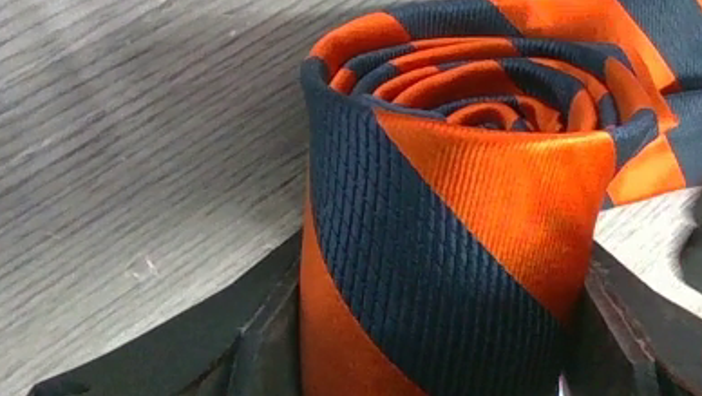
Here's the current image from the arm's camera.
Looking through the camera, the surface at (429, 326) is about 108 mm away.
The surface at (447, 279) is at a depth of 106 mm.
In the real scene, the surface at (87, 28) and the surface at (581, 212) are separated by 81 mm, point to point.
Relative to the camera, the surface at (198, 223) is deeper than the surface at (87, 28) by 24 mm.
